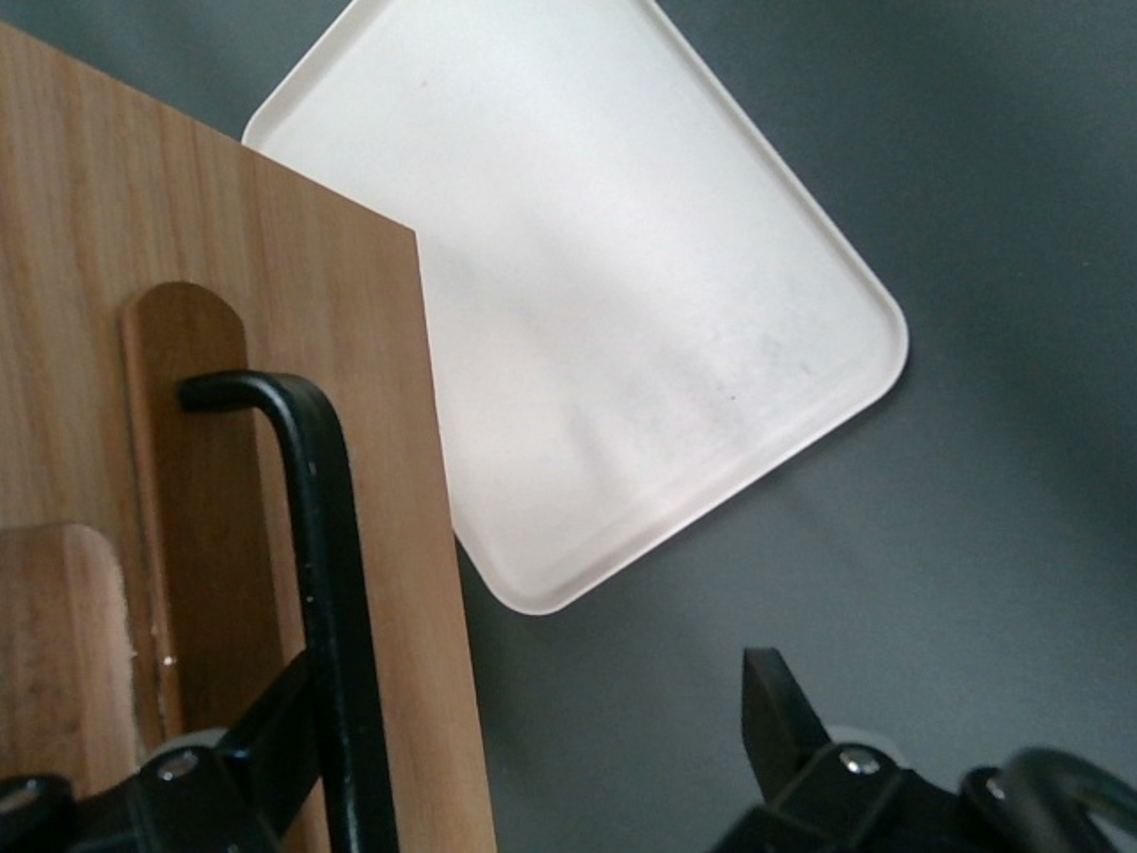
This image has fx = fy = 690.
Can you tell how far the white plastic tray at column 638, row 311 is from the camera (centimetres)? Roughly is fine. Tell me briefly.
Looks like 38 cm.
